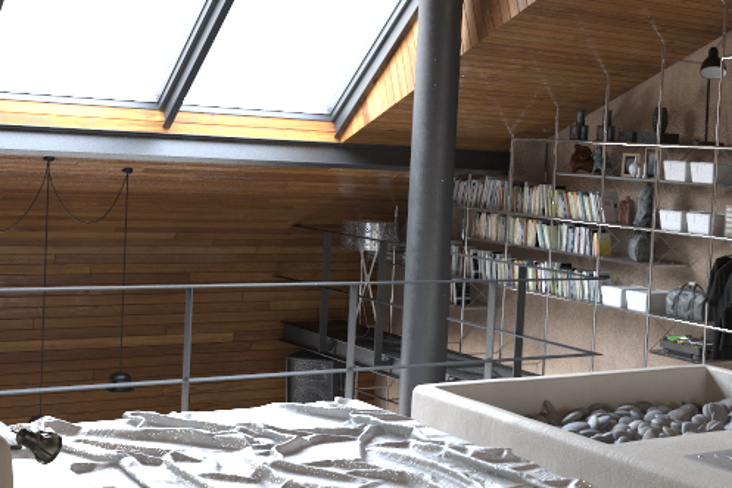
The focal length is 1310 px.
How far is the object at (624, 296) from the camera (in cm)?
931.8
